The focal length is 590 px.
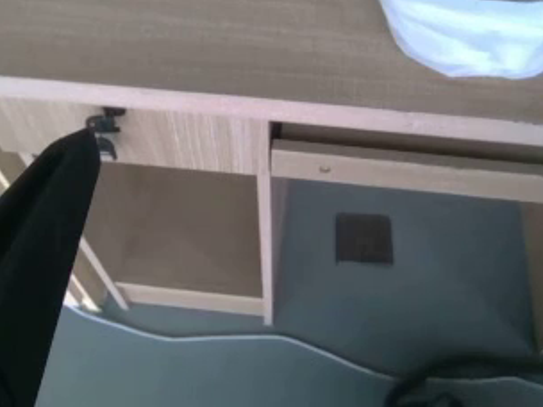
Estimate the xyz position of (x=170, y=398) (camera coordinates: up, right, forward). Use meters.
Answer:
(-0.331, -0.171, 1.018)

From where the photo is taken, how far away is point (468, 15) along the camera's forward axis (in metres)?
0.41

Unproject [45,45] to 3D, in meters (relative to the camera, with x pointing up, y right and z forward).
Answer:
(0.132, -0.189, 0.483)

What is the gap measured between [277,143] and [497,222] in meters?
0.78

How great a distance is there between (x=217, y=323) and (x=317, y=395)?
0.21m

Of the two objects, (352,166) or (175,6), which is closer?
(175,6)

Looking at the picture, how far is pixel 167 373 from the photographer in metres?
1.04

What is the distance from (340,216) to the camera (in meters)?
1.18

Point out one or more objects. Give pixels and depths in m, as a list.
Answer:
- bag (481, 8): 0.401 m

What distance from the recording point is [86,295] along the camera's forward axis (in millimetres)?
1004

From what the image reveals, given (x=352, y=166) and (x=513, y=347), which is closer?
(x=352, y=166)

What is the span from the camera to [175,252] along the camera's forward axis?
1010 mm

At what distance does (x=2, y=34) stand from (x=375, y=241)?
824mm

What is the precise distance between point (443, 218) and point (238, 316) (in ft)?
1.48

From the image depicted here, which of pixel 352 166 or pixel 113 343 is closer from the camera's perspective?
pixel 352 166

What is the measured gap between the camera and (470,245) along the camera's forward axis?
45.44 inches

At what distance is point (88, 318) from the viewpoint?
108.6cm

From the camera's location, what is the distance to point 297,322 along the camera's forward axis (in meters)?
1.08
